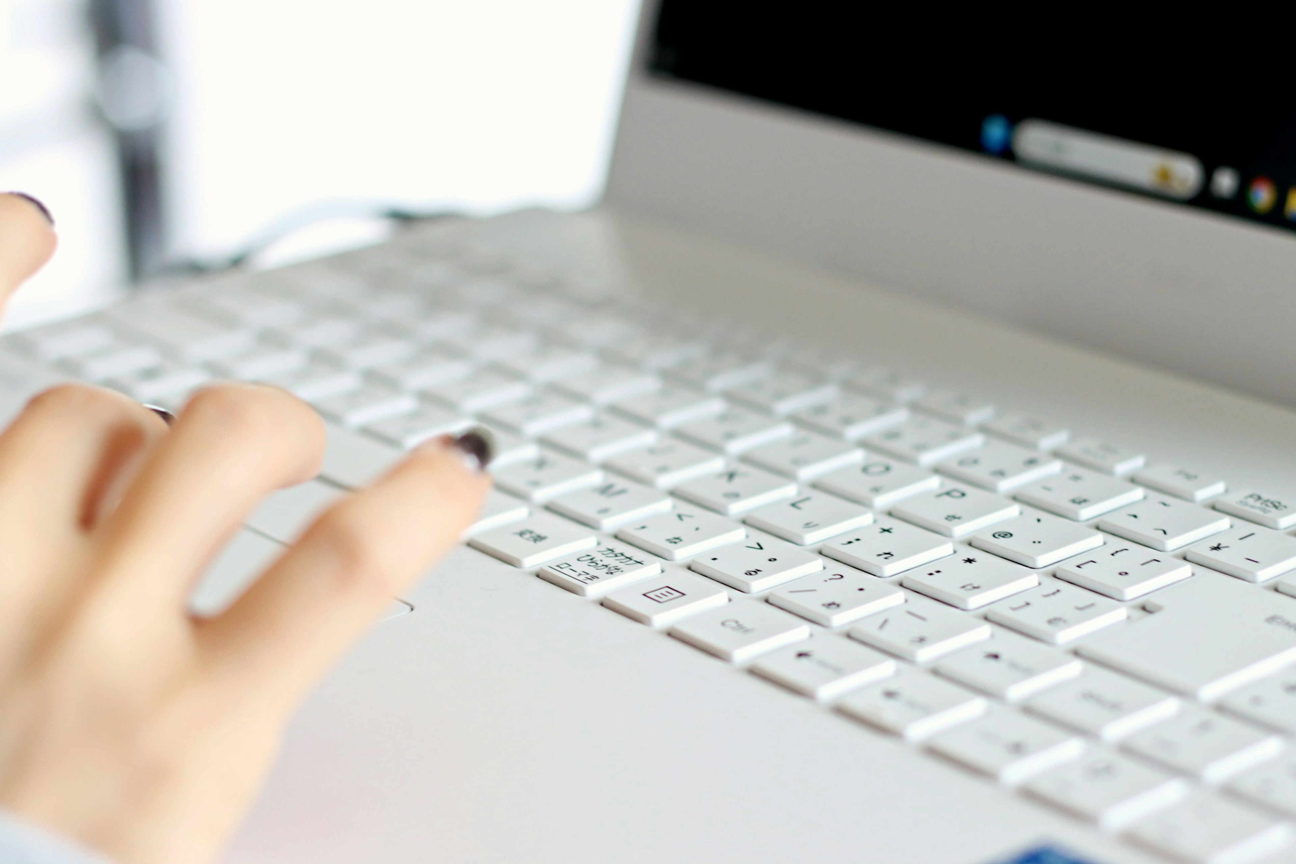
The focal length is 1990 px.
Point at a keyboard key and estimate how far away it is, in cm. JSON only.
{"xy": [1108, 789], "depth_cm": 24.5}
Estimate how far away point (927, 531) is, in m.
0.318
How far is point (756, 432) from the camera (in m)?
0.364
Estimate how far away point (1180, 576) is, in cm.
29.9
